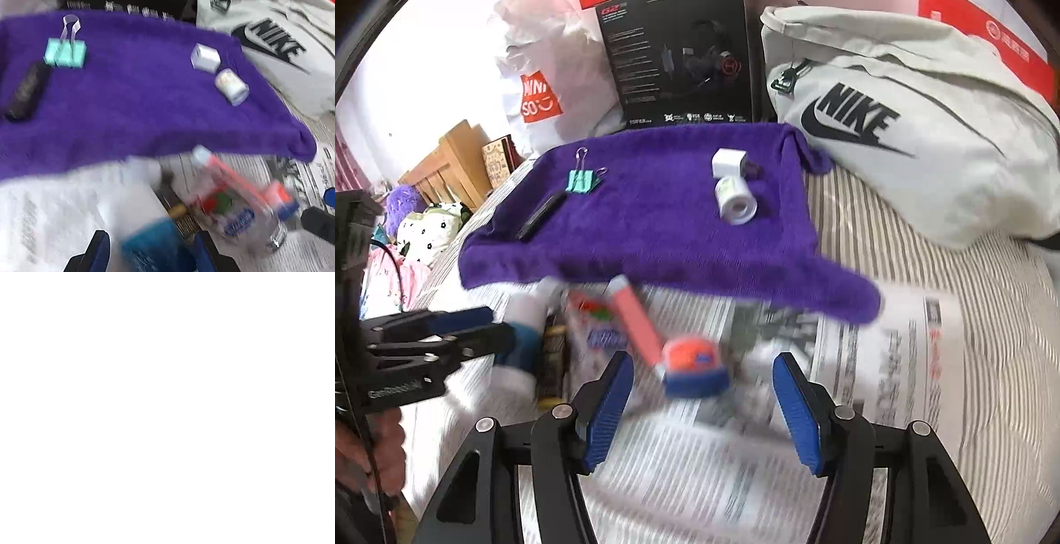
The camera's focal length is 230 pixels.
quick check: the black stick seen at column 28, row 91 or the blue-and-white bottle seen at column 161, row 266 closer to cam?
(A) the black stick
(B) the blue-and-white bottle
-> B
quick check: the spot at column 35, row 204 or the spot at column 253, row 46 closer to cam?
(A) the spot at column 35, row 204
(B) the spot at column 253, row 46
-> A
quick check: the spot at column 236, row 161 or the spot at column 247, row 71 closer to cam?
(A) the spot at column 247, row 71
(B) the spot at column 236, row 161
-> B
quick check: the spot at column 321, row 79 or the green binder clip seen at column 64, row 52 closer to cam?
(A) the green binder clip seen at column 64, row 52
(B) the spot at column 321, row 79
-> A
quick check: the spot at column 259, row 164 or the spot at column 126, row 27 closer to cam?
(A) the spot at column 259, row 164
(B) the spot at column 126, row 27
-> A
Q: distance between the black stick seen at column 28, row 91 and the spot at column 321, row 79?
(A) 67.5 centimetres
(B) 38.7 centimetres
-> B
